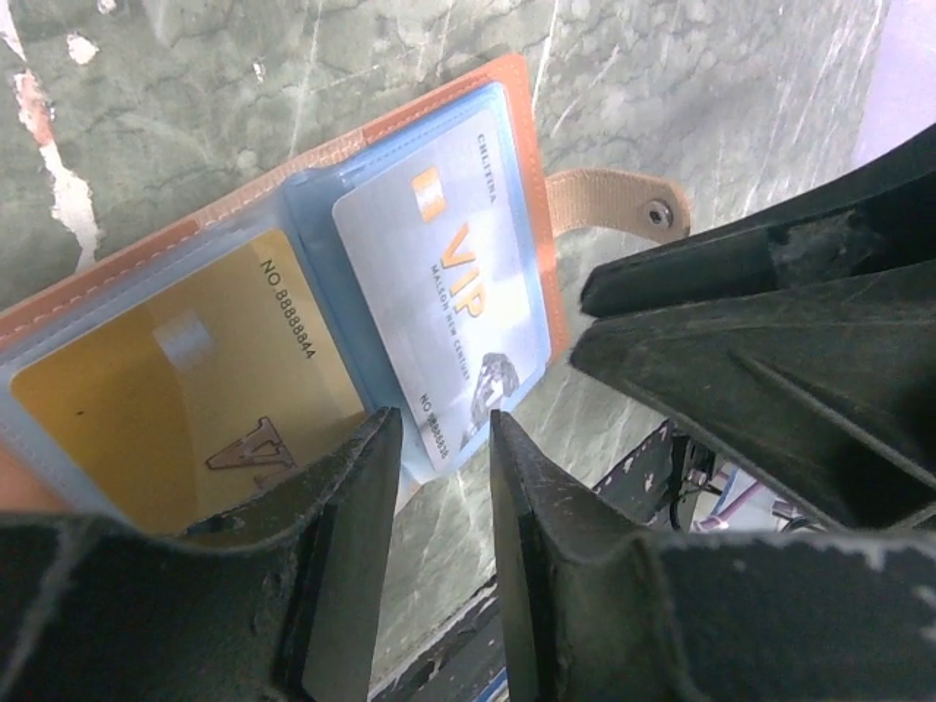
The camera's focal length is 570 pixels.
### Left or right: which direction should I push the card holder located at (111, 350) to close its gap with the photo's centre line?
right

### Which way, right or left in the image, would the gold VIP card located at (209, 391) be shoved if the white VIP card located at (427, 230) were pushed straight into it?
left

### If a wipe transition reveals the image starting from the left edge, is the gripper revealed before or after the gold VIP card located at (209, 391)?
after

